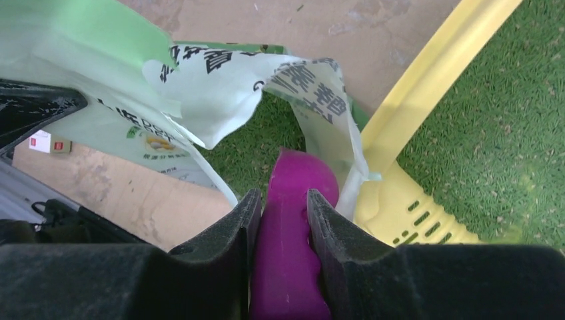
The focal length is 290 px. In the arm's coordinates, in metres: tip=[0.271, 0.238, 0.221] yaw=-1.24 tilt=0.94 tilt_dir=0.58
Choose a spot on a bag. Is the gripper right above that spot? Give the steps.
Bag: at (171, 93)
Spot straight below the gripper: (342, 178)
Error right in the image: about -0.058 m
Error up in the image: about 0.054 m
Image right, in the arm's axes = (cos(yaw), sin(yaw)) = (cos(-1.24), sin(-1.24)) = (0.325, -0.946)
Image up, in the arm's axes = (-sin(yaw), cos(yaw)) = (0.946, 0.325)
Move = error right * image right + error up * image up = -0.058 * (0.325, -0.946) + 0.054 * (0.946, 0.325) = (0.032, 0.072) m
New position = tip + move = (0.271, 0.238) + (0.032, 0.072) = (0.303, 0.310) m
Length of the move = sqrt(0.032^2 + 0.072^2) = 0.079 m
Lined up (within 0.02 m)? 0.079 >= 0.02, so no
